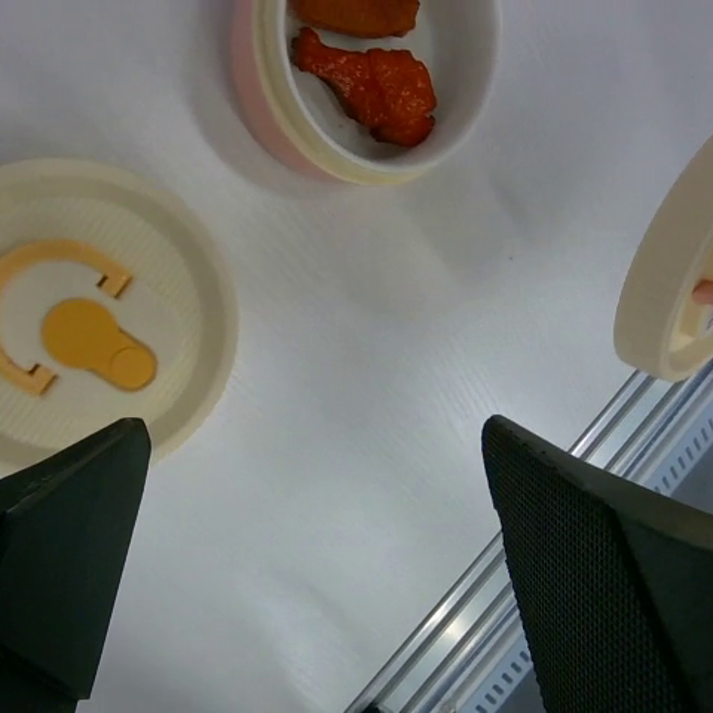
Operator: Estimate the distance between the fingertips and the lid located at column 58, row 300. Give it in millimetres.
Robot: 105
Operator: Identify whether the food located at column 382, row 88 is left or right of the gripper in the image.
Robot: right
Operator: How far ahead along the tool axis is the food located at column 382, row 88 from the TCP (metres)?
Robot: 0.174
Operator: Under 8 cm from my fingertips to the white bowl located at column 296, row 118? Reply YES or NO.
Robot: NO
